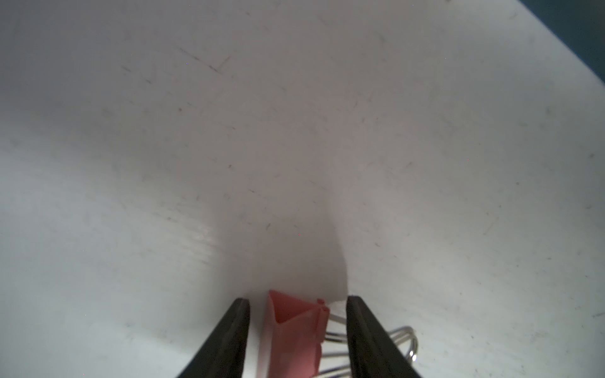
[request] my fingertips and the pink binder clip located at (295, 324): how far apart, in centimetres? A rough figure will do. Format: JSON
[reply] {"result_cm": 1}
